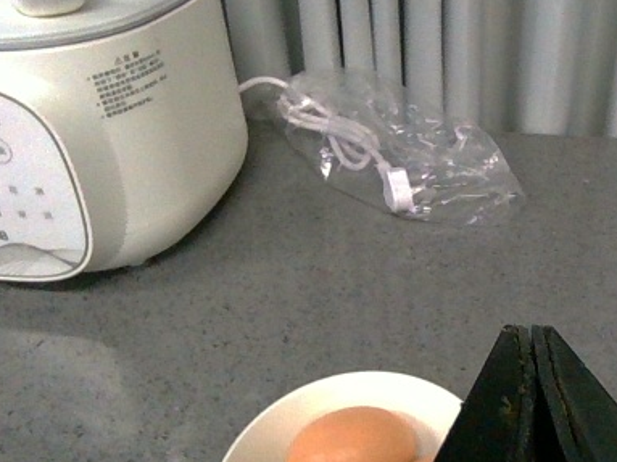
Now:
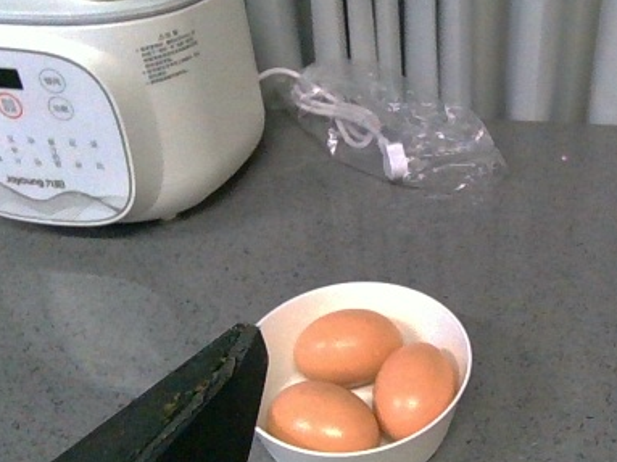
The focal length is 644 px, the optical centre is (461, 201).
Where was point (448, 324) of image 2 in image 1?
hidden
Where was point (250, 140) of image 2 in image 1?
[230, 168]
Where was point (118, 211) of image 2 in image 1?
[73, 266]
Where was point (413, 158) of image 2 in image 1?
[419, 189]
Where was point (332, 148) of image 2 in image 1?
[325, 172]
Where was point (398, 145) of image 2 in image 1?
[402, 173]
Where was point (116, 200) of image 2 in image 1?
[71, 253]
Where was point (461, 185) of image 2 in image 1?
[473, 219]
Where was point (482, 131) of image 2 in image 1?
[496, 155]
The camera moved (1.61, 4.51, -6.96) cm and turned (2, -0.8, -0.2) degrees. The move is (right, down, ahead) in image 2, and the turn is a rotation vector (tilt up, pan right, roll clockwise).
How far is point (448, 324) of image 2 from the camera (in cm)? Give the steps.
In image 1: hidden, so can't triangulate
Depth ~ 35.1 cm
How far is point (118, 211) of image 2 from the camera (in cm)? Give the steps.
In image 1: (73, 266)
Lens distortion: small
With the camera's turn undone = (73, 266) rotated by (-2, 0.8, 0.2) degrees = (83, 287)
Disparity in y = 287 - 211 = 76 px
Pixels from centre = 287 - 201 = 86 px
Depth = (focal length * move down - pixels from centre * move ahead) / disparity = (644 * 4.51 - 86 * (-6.96)) / 76 = (2904.44 - (-598.56)) / 76 = 3503 / 76 = 46.1 cm
